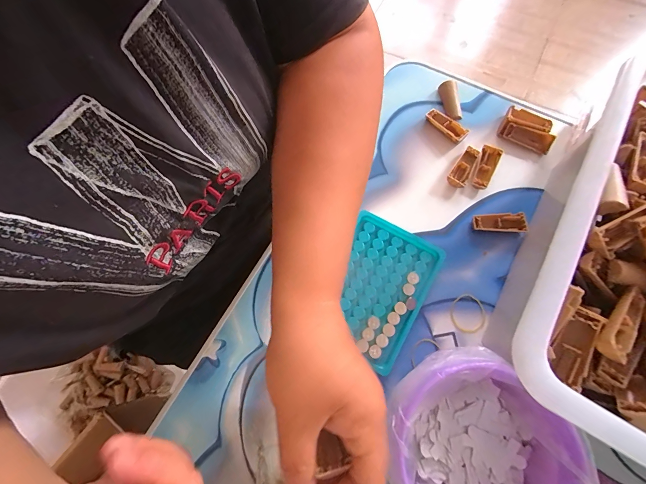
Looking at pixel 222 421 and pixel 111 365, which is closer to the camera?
pixel 222 421

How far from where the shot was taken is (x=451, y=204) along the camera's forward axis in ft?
1.07

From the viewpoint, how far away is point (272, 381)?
17.7 centimetres

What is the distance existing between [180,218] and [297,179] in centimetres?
8.1

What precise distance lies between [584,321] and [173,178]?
27.4 cm

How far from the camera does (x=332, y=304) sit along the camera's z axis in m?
0.19

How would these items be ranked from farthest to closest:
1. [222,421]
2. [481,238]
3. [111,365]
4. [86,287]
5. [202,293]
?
[111,365], [202,293], [481,238], [222,421], [86,287]

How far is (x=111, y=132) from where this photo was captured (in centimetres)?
15.9

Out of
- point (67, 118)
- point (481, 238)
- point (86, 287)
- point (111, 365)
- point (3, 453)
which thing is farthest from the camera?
point (111, 365)

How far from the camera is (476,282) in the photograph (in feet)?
0.98

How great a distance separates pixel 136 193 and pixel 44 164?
4.0 centimetres

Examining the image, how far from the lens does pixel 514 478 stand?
0.21 meters

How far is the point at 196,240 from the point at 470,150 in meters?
0.29

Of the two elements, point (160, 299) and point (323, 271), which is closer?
point (323, 271)

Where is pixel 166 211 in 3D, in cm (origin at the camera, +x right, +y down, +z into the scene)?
(-9.8, -1.9, 19.1)

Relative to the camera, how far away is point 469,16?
54.75 inches

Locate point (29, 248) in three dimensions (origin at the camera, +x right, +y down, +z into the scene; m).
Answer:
(-0.143, 0.003, 0.149)

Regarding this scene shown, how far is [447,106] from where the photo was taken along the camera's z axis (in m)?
0.36

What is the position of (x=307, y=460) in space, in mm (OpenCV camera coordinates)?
(-9, 121, 169)

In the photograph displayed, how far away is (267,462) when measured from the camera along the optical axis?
0.25 meters

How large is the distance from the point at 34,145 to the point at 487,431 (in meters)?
0.32

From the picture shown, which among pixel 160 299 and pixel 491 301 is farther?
pixel 491 301

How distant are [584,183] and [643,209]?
0.05m
